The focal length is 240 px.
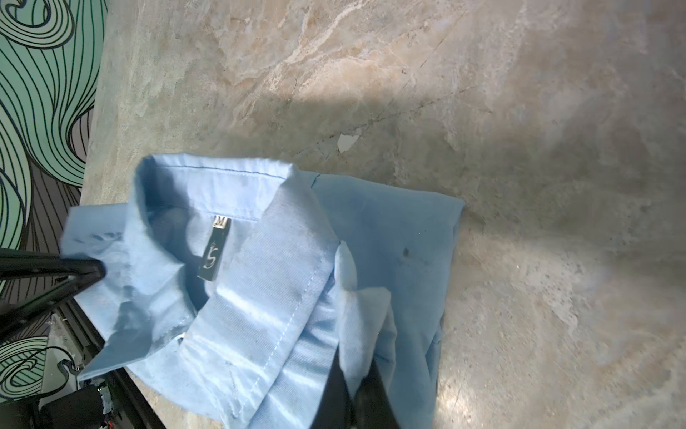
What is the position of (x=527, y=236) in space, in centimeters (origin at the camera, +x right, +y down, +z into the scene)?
(10.8, 1.5, 14.9)

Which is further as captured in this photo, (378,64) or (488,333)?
(378,64)

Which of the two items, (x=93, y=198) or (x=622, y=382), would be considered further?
(x=93, y=198)

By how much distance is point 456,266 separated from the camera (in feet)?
0.55

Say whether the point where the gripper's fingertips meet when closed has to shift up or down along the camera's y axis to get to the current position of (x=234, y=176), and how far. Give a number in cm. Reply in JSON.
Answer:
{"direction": "up", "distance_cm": 7.2}

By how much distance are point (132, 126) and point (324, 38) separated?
36.8cm

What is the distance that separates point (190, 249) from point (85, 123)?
56.3 centimetres

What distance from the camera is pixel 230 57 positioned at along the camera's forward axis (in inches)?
10.99

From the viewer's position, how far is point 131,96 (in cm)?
38.9

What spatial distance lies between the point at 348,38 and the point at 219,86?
174 millimetres

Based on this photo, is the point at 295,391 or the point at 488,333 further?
the point at 488,333

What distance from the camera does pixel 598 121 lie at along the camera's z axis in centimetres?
13.5

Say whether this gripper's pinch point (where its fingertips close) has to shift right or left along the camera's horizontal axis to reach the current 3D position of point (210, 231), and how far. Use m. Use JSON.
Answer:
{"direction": "left", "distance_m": 0.101}

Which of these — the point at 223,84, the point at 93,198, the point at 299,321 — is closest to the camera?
the point at 299,321

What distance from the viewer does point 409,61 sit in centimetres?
18.4

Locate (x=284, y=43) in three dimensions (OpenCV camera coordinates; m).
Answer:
(-0.068, -0.158, 0.242)

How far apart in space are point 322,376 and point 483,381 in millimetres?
111

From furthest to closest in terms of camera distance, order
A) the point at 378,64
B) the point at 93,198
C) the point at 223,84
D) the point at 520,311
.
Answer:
the point at 93,198
the point at 223,84
the point at 378,64
the point at 520,311

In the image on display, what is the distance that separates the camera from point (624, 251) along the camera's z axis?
0.424ft

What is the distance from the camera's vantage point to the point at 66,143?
48.0cm

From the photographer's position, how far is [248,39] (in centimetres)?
26.6

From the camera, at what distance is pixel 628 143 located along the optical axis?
0.13m

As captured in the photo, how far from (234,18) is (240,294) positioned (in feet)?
0.99

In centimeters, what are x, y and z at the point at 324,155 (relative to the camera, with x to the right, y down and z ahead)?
(-2.4, -4.7, 21.7)

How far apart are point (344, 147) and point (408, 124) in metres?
0.06

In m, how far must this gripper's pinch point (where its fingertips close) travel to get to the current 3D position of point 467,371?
0.12

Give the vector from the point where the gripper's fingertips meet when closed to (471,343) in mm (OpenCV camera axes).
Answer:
(81, 32, 67)
